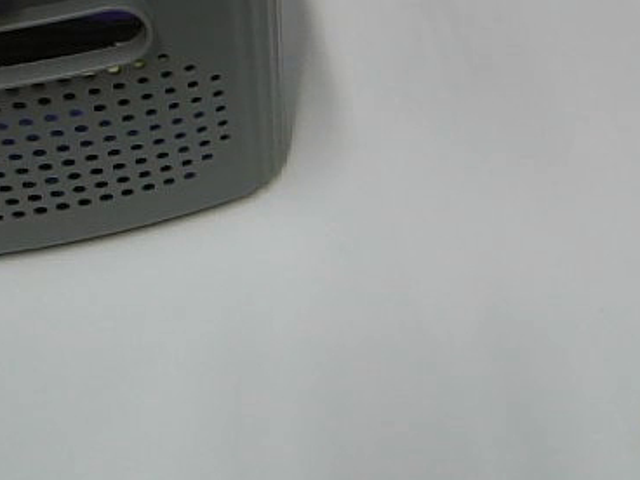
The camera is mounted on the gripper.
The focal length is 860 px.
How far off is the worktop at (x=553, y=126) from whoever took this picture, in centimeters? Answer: 47.1 cm
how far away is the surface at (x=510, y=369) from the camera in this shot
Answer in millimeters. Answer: 389 mm
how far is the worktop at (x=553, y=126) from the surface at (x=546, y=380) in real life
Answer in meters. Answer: 0.153 m
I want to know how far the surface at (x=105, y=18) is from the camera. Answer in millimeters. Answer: 360 mm
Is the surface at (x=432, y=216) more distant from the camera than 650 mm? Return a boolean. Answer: False
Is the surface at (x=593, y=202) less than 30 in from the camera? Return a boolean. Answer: True
